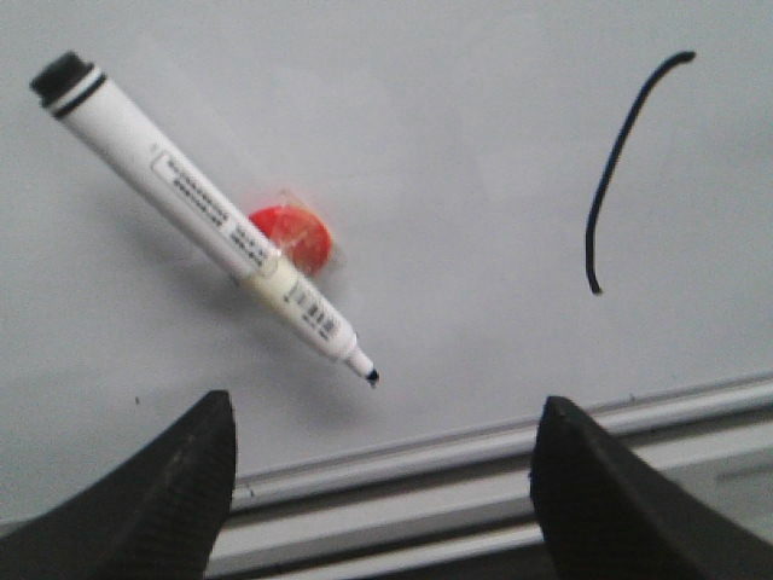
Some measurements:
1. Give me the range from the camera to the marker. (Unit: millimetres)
roughly 132 millimeters
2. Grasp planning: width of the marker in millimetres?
roughly 14 millimeters
